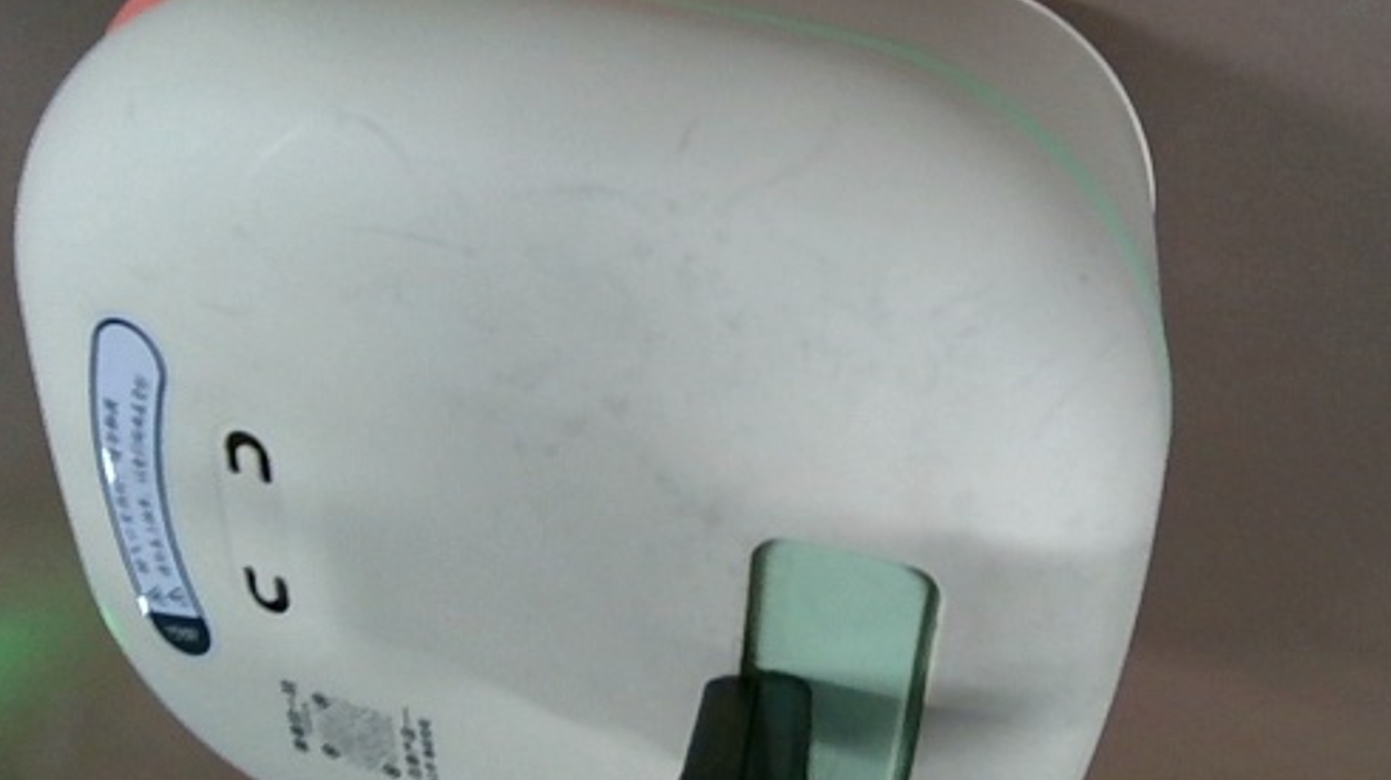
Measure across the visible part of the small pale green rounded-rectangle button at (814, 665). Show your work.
Actual size: about 2.5 cm
Endpoints: (746, 655), (922, 683)
Apparent size = sqrt((922 - 746)^2 + (683 - 655)^2) = 178 px
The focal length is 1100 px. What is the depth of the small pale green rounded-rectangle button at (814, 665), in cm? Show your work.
Depth = focal length * actual size / apparent size = 1100 * 2.5 / 178 = 15.4 cm
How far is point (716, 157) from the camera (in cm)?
13.2
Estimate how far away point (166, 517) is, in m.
0.175
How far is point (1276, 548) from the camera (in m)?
0.324
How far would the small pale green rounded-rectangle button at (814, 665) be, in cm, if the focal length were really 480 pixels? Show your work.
Depth = focal length * actual size / apparent size = 480 * 2.5 / 178 = 6.7 cm
